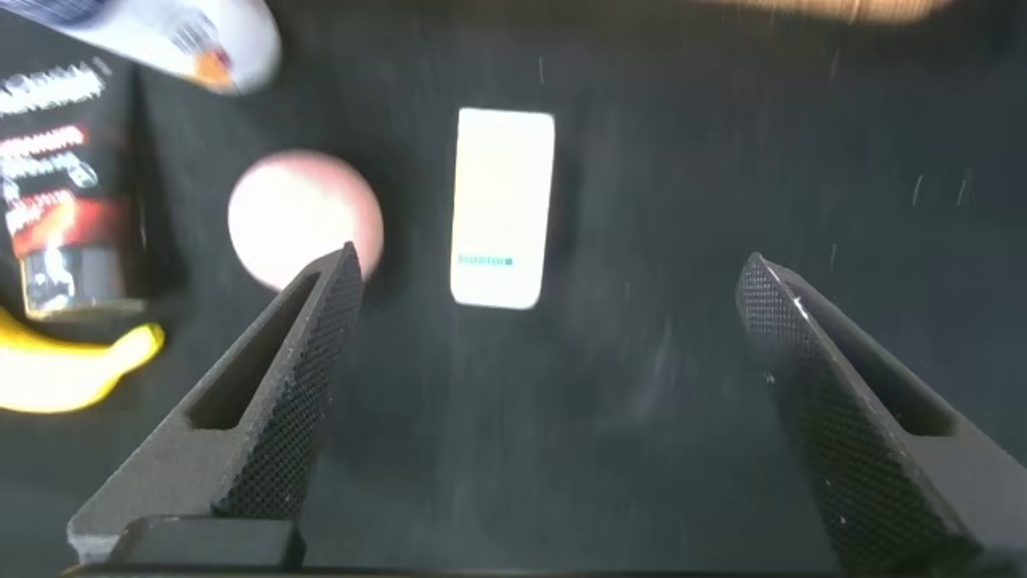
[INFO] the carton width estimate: 40 mm
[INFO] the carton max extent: 85 mm
